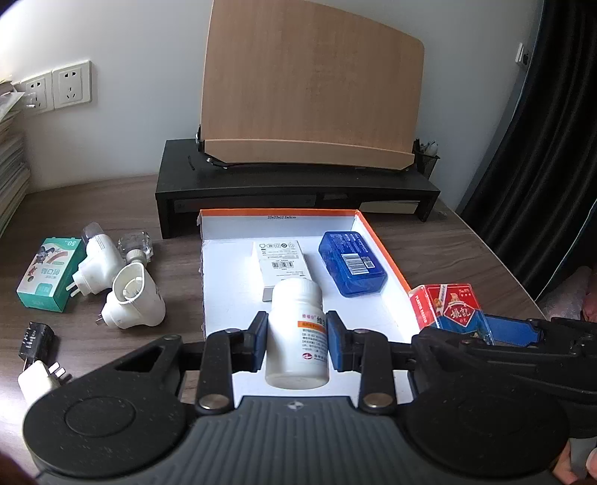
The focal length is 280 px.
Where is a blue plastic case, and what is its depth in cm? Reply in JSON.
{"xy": [357, 273], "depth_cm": 33.2}
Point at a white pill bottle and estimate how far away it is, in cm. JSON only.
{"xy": [297, 330], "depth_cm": 13.1}
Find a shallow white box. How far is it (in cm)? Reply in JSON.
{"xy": [233, 293], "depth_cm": 31.8}
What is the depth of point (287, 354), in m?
0.123
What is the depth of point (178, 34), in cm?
33.6
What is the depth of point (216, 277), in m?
0.331
